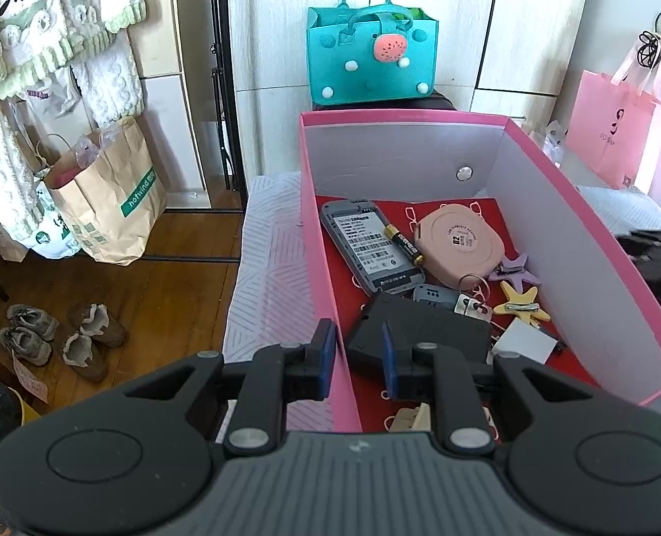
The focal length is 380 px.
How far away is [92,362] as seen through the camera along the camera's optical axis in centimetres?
90.5

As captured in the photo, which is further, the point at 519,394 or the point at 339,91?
the point at 339,91

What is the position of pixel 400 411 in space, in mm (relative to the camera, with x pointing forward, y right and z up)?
(222, 43, -90)

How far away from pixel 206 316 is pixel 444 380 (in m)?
1.078

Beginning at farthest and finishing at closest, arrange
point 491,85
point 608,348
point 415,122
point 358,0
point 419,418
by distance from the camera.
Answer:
point 491,85 → point 358,0 → point 415,122 → point 608,348 → point 419,418

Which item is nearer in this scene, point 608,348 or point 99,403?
point 99,403

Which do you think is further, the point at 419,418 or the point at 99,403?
the point at 419,418

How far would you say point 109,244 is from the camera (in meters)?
0.904

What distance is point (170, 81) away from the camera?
0.957 meters

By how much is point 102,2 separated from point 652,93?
4.489ft

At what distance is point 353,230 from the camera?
0.310 m

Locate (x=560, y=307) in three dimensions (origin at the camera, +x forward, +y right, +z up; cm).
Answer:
(28.0, 19.5, -3.7)

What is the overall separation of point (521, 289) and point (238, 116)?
3.029 ft

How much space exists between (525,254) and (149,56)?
3.559 ft

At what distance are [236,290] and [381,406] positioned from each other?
0.153 m

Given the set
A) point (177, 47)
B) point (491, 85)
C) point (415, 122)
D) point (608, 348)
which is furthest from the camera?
point (491, 85)

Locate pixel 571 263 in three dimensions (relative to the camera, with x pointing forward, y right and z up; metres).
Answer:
(0.262, 0.194, 0.001)

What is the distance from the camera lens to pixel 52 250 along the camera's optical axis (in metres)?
0.927

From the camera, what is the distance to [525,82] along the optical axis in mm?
991

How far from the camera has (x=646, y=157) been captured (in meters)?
0.652

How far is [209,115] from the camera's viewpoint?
3.825ft

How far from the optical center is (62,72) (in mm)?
792

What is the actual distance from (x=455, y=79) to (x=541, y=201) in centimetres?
86.3
